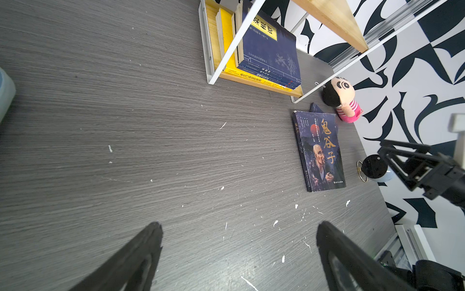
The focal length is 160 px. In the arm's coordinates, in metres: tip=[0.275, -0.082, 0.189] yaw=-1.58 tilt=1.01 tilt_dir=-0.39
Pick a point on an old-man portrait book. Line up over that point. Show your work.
Old-man portrait book: at (321, 153)
Spot straight below the gripper: (173, 227)
Offset right in the picture ≈ 0.373 m
Offset up in the picture ≈ 0.167 m
Picture right, in the arm's axes = (cos(yaw), sin(yaw)) = (cos(-1.58), sin(-1.58)) = (-0.009, -1.000)
Picture up, in the arm's axes = (-sin(yaw), cos(yaw)) = (1.000, -0.009)
Move = offset right * picture right + offset up * picture up = 0.373 * (-0.009, -1.000) + 0.167 * (1.000, -0.009) = (0.164, -0.375) m
New position = tip + move = (0.275, -0.082) + (0.164, -0.375) = (0.439, -0.457) m
Length of the move = sqrt(0.164^2 + (-0.375)^2) = 0.409 m
Lined up already (within 0.02 m)? 0.409 >= 0.02, so no
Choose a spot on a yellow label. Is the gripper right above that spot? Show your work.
Yellow label: at (264, 28)
Spot straight below the gripper: (173, 227)
Offset right in the picture ≈ 0.121 m
Offset up in the picture ≈ 0.378 m
Picture right, in the arm's axes = (cos(yaw), sin(yaw)) = (cos(-1.58), sin(-1.58)) = (-0.009, -1.000)
Picture up, in the arm's axes = (-sin(yaw), cos(yaw)) = (1.000, -0.009)
Move = offset right * picture right + offset up * picture up = 0.121 * (-0.009, -1.000) + 0.378 * (1.000, -0.009) = (0.377, -0.124) m
New position = tip + move = (0.275, -0.082) + (0.377, -0.124) = (0.652, -0.206) m
Length of the move = sqrt(0.377^2 + (-0.124)^2) = 0.397 m
Lined up (within 0.02 m)? 0.397 >= 0.02, so no
